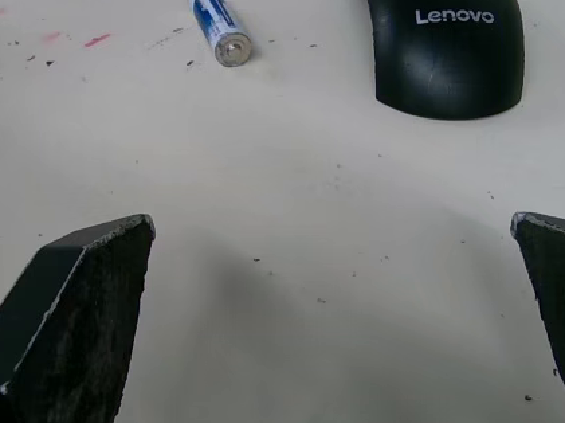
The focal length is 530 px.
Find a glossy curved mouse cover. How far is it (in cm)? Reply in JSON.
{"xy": [448, 36], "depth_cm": 16.9}
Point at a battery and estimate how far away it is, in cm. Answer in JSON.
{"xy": [231, 43], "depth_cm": 18.7}
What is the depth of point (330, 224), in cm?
14.0
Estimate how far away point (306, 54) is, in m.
0.199
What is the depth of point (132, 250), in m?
0.094
